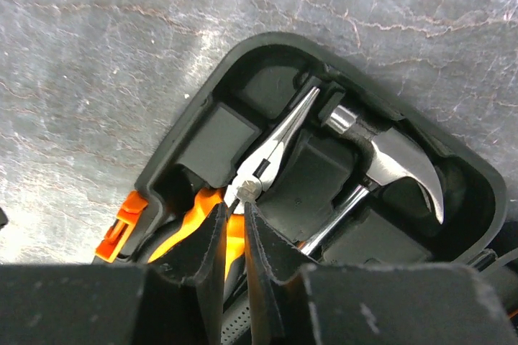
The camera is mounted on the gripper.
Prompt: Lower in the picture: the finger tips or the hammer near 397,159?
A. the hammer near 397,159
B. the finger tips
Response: B. the finger tips

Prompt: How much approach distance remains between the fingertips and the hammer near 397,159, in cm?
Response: 1.2 centimeters

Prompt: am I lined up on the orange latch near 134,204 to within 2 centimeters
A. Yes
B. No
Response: B. No

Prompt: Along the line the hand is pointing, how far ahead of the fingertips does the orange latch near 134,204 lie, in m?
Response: 0.007 meters

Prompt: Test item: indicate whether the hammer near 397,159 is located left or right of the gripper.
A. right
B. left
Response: A. right

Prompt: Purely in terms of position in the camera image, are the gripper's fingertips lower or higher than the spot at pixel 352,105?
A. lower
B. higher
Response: A. lower

